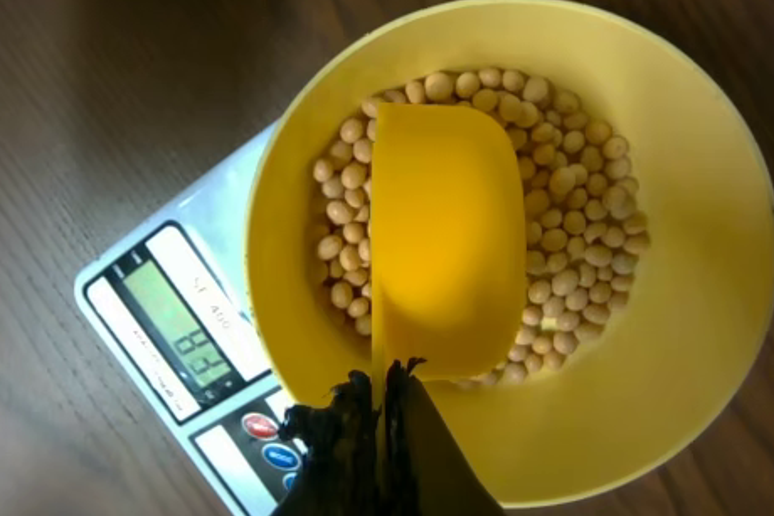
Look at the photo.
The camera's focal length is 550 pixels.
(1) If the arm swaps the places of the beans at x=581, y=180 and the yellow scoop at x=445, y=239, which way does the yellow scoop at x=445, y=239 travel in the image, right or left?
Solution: Right
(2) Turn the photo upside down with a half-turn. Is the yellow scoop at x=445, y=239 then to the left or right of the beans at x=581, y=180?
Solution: Right
